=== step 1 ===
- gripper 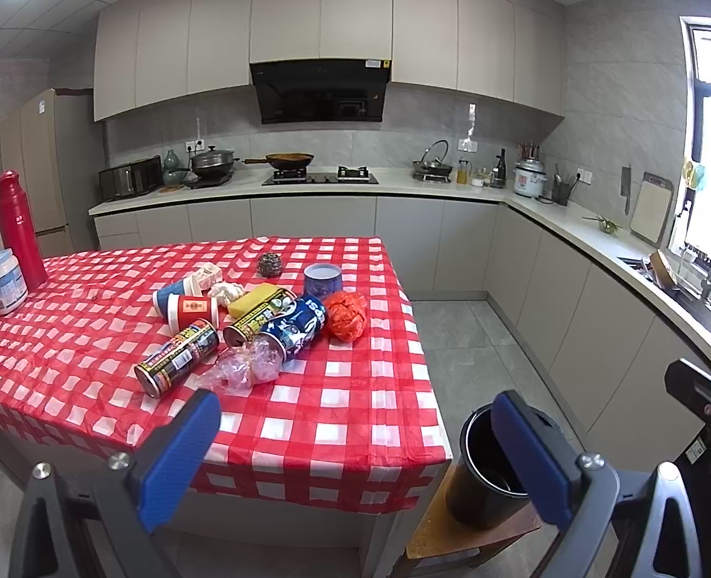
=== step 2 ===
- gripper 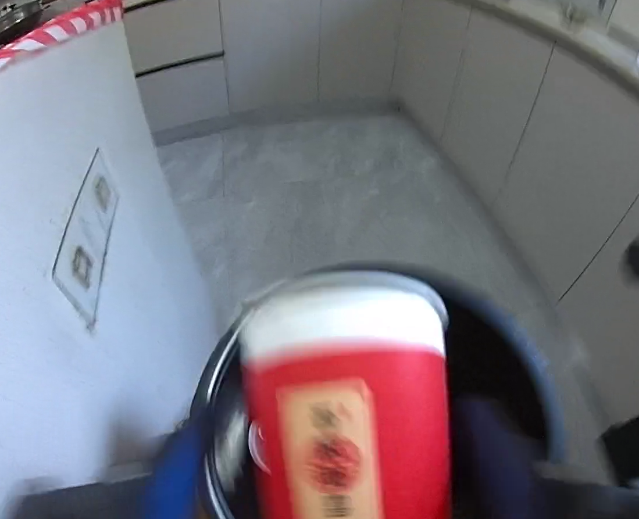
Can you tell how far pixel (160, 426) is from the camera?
0.36 m.

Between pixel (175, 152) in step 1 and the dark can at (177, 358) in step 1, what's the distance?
2.39 m.

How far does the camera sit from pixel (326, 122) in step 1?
2.10 m.

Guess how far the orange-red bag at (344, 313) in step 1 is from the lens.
0.48 m.

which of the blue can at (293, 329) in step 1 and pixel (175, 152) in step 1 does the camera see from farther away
Pixel (175, 152) in step 1.

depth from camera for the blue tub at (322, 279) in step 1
0.55 m.

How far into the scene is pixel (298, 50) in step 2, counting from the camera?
1.43 m.

